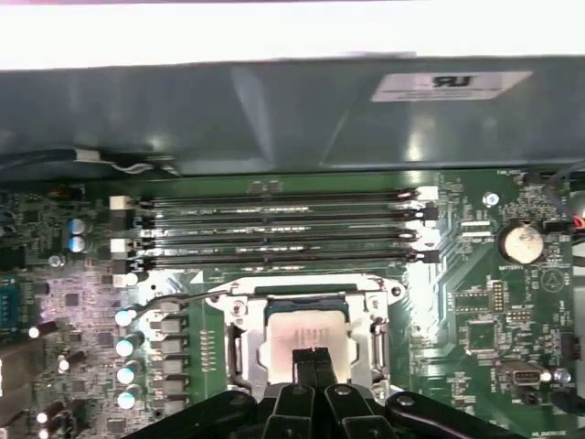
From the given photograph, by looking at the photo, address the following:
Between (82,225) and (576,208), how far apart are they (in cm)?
27.0

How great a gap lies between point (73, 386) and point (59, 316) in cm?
3.7

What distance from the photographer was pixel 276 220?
187 mm

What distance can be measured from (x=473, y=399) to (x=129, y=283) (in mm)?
188

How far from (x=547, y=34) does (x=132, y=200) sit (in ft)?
0.56

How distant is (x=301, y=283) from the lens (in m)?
0.19

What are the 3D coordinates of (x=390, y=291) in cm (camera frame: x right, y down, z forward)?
(5.2, 3.5, 18.8)

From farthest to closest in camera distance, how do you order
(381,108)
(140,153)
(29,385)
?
(29,385) → (140,153) → (381,108)

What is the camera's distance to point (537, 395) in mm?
185

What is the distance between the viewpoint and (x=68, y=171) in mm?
164

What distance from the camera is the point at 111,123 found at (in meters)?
0.11

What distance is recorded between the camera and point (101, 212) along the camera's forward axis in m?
0.19

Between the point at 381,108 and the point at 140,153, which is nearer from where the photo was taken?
the point at 381,108

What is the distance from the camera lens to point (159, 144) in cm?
13.4

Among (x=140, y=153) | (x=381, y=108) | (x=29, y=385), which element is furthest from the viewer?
(x=29, y=385)

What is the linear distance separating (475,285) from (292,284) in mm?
97

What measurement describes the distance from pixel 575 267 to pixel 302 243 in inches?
6.32

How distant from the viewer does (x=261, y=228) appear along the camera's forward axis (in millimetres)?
187

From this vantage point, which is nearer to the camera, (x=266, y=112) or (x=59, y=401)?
(x=266, y=112)

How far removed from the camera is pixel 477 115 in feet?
0.34

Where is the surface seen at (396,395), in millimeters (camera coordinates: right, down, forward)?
(32, 52, 109)

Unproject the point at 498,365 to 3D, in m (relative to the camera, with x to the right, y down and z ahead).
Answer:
(0.110, 0.075, 0.190)

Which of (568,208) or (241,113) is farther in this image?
(568,208)
